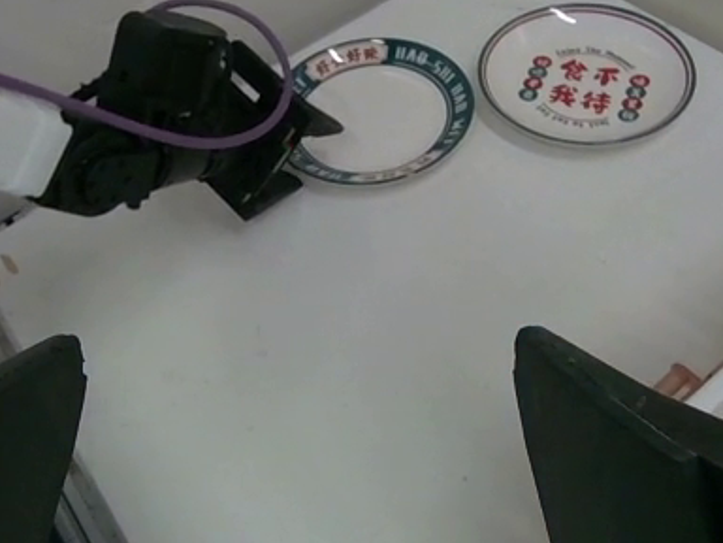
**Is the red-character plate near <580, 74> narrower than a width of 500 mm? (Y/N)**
Y

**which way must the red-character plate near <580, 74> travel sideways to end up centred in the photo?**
left

